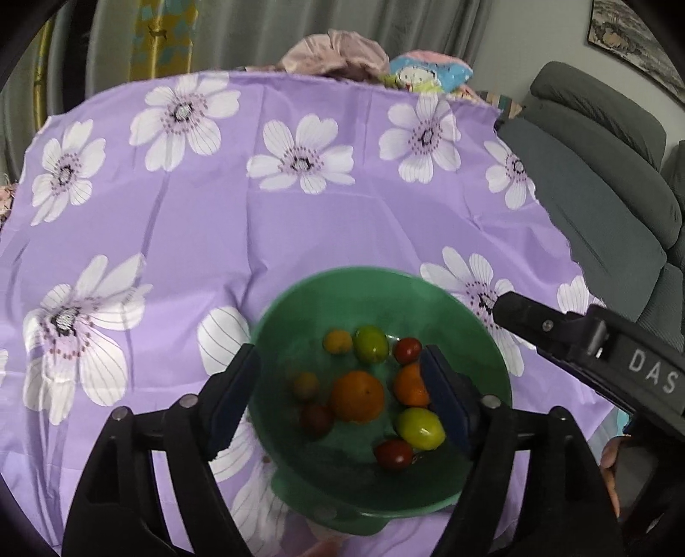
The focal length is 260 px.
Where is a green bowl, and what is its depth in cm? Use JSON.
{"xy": [332, 480], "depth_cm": 15.3}
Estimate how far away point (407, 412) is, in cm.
19.4
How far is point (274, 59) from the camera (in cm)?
67.9
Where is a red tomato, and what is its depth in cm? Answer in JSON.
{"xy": [407, 348], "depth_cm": 24.7}
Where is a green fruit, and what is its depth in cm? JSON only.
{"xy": [417, 426], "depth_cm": 18.1}
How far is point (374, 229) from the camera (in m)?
0.415
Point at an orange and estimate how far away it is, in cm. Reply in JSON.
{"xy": [358, 395], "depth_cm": 18.5}
